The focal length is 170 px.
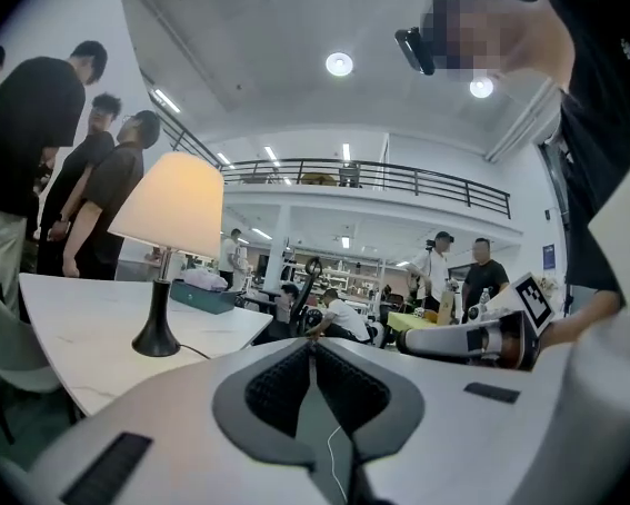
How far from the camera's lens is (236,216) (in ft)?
16.824

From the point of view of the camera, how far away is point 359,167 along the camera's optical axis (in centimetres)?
355.0

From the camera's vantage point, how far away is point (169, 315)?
15.50 inches

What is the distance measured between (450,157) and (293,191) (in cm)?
402.8

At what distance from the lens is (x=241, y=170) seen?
4363 millimetres

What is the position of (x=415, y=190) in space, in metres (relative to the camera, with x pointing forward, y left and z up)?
(3.172, -2.122, 1.322)

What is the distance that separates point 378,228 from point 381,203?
905mm

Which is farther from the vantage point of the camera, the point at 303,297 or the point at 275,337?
the point at 303,297

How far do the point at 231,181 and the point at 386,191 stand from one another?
399.3 cm

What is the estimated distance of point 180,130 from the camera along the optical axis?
9.453 feet

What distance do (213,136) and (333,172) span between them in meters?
4.393

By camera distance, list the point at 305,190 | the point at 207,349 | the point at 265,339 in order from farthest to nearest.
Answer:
the point at 305,190 > the point at 265,339 > the point at 207,349

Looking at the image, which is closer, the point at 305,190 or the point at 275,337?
the point at 275,337

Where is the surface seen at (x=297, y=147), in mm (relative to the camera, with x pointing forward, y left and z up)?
(5269, 603, 3638)

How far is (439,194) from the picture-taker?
121.26 inches

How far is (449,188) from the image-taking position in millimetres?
3066

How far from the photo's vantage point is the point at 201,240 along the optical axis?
0.771ft

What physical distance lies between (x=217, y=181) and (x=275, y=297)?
1.561 m

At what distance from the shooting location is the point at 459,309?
0.875 metres

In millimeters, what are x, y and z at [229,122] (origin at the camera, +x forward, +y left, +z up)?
(4249, 2694, 4149)

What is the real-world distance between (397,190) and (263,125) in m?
4.126

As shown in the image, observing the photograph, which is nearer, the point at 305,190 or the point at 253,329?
the point at 253,329

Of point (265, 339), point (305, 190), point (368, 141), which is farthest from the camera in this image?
point (368, 141)
